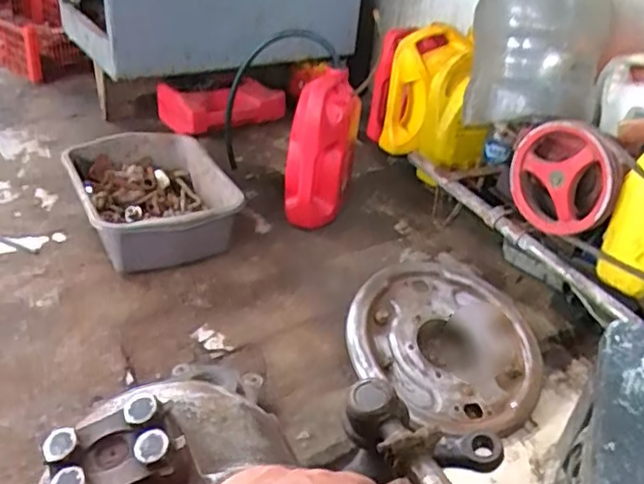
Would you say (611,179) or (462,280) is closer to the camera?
(611,179)

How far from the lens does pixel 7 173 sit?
121.3 centimetres

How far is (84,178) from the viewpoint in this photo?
3.687ft

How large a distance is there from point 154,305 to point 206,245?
0.414 ft

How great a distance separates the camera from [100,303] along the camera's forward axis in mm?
1013

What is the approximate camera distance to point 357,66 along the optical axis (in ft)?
4.536

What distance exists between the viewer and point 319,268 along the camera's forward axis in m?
1.129

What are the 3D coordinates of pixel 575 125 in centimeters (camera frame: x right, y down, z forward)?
(37.0, -17.0, 94.5)

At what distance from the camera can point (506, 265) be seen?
3.857 feet

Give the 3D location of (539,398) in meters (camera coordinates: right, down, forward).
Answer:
(0.315, 0.227, 0.940)

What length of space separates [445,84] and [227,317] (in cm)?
58.2

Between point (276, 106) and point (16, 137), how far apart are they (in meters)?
0.527

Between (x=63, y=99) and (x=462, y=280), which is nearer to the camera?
(x=462, y=280)

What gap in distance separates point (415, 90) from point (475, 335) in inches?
21.33

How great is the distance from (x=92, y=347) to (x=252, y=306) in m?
0.248

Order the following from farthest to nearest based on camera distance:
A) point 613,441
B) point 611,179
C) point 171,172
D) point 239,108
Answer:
point 239,108
point 171,172
point 611,179
point 613,441

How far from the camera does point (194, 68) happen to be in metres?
1.235

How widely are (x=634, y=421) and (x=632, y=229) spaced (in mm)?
371

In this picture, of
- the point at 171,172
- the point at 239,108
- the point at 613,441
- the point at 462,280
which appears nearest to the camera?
the point at 613,441

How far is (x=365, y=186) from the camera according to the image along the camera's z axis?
1337mm

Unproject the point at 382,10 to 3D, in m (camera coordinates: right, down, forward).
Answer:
(0.127, -0.487, 1.361)

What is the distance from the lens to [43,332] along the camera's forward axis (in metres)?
0.911

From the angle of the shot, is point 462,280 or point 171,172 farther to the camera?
point 171,172
